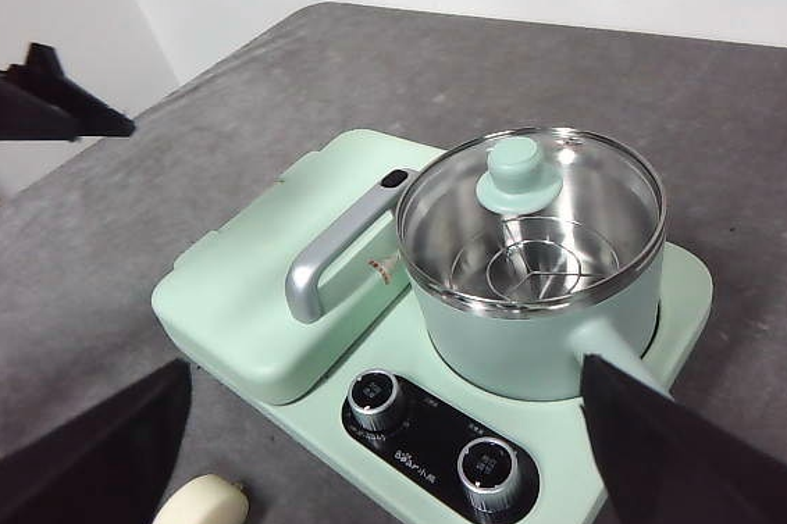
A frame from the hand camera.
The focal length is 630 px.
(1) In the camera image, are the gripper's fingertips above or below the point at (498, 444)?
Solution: Above
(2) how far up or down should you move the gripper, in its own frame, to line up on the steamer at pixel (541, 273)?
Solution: 9.3 centimetres down
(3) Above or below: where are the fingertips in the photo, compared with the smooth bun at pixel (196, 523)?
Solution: Above
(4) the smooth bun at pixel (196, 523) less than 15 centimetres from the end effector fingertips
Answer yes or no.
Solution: No
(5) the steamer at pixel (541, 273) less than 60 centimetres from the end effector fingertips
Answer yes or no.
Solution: Yes
